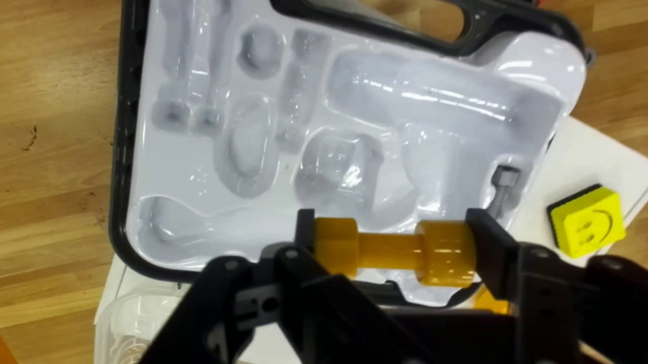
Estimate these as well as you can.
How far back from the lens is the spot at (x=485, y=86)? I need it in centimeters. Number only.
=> 24.2
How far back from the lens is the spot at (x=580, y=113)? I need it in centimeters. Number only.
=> 44.0
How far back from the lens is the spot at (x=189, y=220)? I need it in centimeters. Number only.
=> 25.2
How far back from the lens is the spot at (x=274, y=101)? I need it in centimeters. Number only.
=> 22.4
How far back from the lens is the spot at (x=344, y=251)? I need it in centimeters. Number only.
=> 15.2
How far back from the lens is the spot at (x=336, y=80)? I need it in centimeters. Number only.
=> 22.9
